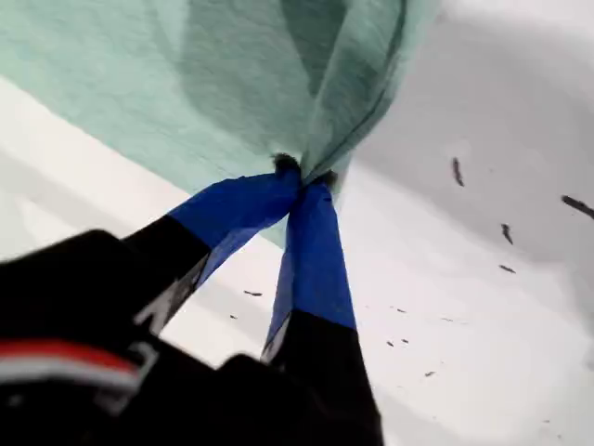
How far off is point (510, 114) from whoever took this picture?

I'd say 15.4cm.

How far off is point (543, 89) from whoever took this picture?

I'd say 14.7cm.

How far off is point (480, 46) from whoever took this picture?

I'd say 14.6cm.

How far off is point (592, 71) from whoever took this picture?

I'd say 14.0cm.

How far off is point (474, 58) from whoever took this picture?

I'd say 14.9cm.

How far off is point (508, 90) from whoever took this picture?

I'd say 15.1cm.

